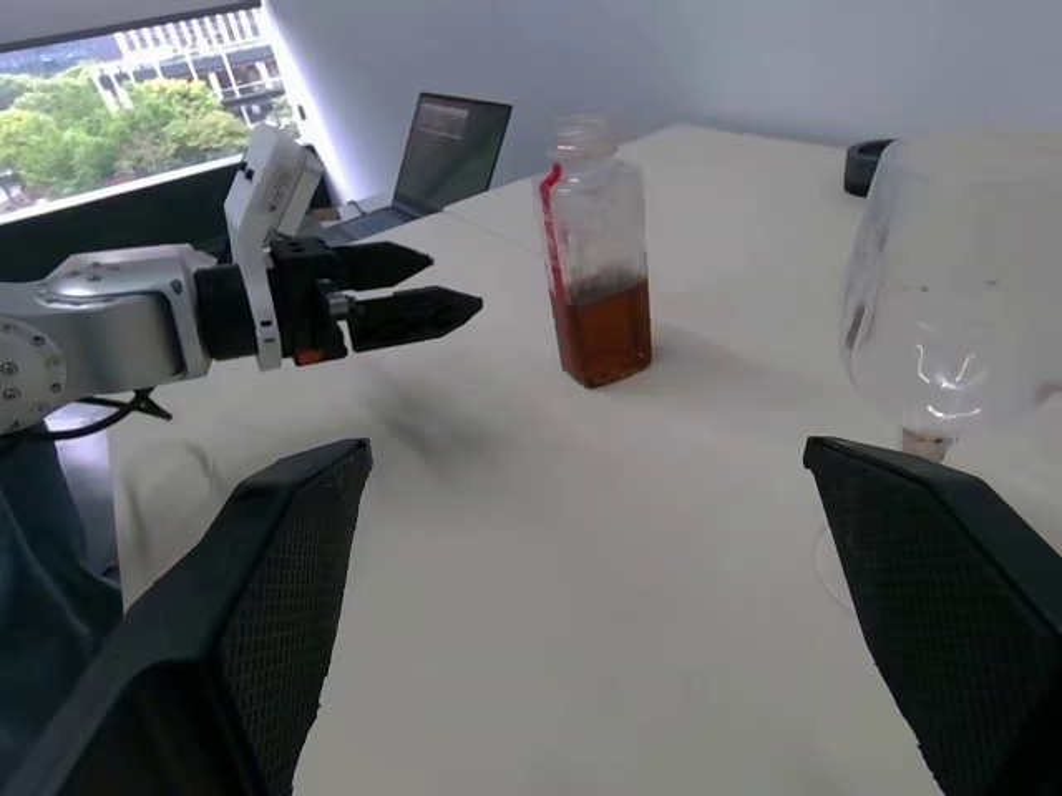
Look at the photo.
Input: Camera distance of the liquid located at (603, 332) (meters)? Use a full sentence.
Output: The distance from the camera to the liquid located at (603, 332) is 0.392 m.
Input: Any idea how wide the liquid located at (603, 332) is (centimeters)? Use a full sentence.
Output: In reality, the liquid located at (603, 332) is 5.7 cm wide.
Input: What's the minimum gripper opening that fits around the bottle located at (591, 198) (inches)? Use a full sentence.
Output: Width-wise, the bottle located at (591, 198) comes in at 2.3 in.
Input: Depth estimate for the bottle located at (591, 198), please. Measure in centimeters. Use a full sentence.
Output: Looking through the camera, the bottle located at (591, 198) is about 34.7 cm away.
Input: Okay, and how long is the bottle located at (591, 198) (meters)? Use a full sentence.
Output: The estimated length of the bottle located at (591, 198) is 0.159 m.
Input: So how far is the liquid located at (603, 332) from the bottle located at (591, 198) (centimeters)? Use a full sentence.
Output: In the real scene, the liquid located at (603, 332) and the bottle located at (591, 198) are separated by 8.2 cm, point to point.
